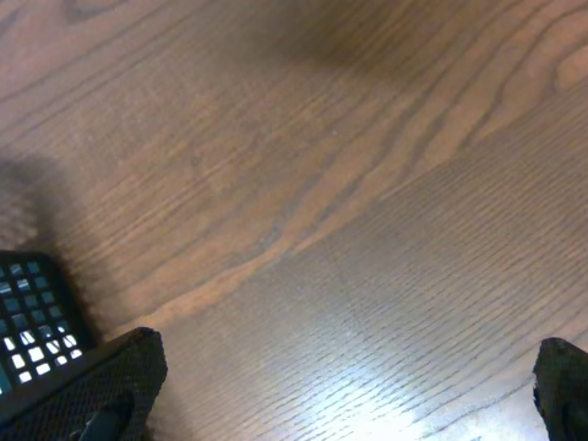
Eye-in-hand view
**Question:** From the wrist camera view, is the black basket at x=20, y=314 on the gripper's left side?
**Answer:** yep

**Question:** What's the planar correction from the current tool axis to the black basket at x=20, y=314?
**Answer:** It's 21.7 centimeters left and 9.4 centimeters down in the gripper's frame.

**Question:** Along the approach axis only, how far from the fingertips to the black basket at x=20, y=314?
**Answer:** 13.7 centimeters from the fingertips.

